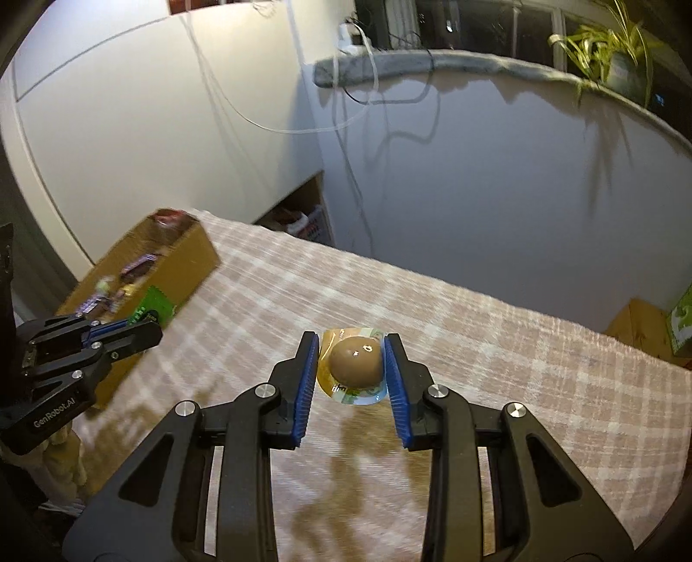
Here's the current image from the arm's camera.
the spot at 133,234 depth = 30.9 centimetres
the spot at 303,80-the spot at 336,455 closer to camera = The spot at 336,455
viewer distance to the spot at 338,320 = 22.2 centimetres
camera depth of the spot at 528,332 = 18.0 centimetres
